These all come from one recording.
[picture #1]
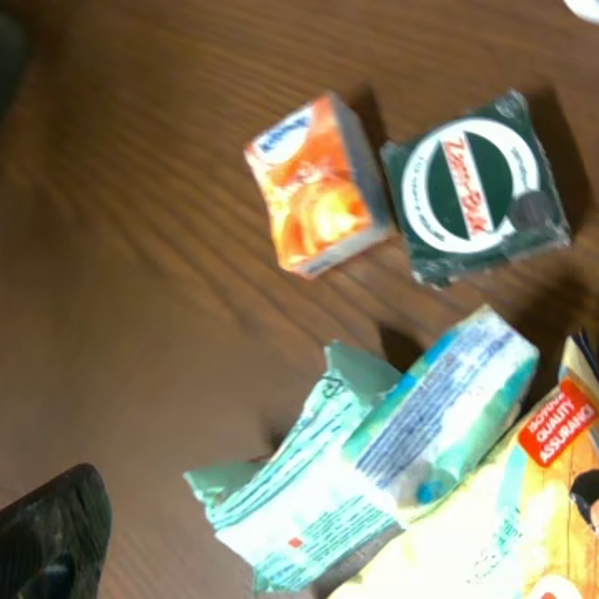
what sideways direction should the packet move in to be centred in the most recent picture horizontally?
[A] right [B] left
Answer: B
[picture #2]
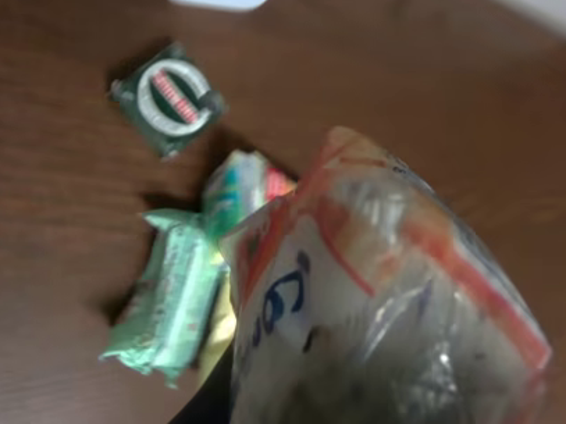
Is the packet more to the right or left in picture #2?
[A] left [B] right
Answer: A
